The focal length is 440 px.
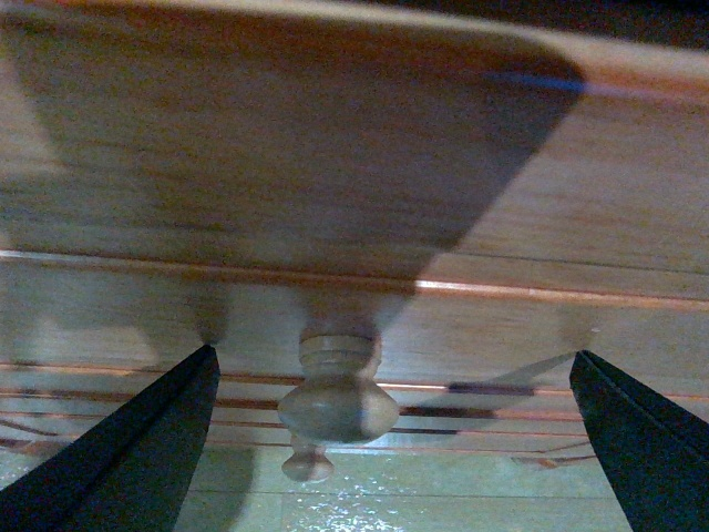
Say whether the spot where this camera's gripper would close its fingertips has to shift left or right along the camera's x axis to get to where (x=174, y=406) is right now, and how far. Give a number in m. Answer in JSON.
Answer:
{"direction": "left", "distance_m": 0.040}

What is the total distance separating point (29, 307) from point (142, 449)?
3.5 centimetres

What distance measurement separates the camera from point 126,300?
77 mm

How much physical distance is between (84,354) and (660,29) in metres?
0.12

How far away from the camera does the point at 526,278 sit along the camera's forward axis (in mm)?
70

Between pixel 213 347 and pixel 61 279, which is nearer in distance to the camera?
pixel 61 279

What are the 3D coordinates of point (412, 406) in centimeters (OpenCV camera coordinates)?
(1.9, 4.3, 14.4)

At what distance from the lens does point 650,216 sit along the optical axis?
57mm

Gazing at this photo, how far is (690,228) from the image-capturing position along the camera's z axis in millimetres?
59

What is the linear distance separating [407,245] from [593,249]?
0.089ft

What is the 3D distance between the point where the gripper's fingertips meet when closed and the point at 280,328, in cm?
3.0

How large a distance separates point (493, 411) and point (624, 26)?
0.13m

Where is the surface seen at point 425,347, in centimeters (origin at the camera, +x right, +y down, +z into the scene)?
(1.5, 1.6, 9.3)

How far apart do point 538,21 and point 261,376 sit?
0.10m

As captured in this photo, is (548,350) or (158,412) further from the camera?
(548,350)

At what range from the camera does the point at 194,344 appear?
9.7 centimetres

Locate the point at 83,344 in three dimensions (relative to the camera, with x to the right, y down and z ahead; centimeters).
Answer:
(-6.0, 1.6, 9.8)

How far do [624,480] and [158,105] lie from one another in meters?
0.10

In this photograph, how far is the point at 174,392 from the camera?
7.8cm

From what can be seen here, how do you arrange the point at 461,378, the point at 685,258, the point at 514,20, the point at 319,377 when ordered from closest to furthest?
the point at 514,20 < the point at 685,258 < the point at 319,377 < the point at 461,378

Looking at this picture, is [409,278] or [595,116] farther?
[409,278]

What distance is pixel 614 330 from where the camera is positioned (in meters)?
0.09

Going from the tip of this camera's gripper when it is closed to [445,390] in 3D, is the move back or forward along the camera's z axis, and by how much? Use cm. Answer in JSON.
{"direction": "forward", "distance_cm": 2.6}

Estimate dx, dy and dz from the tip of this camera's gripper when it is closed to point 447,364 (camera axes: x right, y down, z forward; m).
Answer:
(0.013, 0.000, 0.002)

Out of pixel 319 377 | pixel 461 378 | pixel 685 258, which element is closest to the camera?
pixel 685 258

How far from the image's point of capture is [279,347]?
96 millimetres

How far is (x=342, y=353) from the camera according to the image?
0.285 feet
